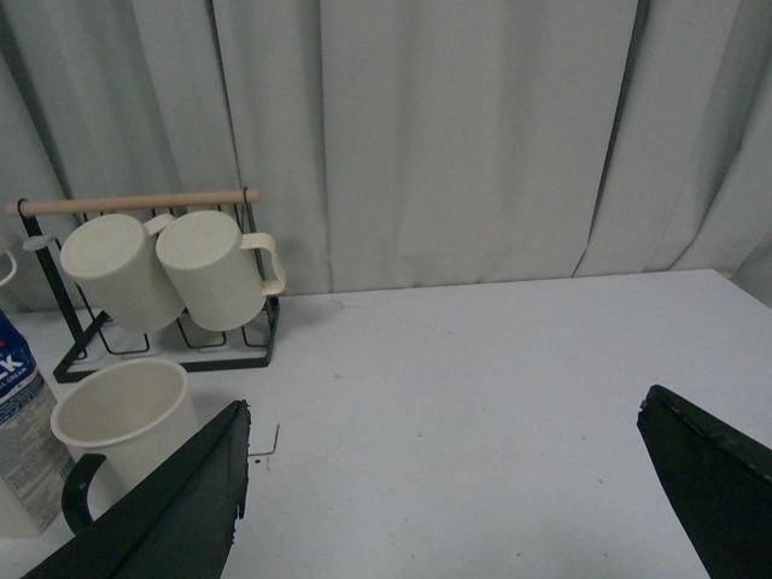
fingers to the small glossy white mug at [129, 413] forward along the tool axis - 22 cm
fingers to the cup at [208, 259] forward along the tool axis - 30 cm
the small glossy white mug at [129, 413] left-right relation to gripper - Left
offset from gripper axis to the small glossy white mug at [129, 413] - 23 cm to the left; 22 cm down
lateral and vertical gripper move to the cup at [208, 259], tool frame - 16 cm to the left; 11 cm down
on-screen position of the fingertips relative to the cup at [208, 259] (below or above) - Below
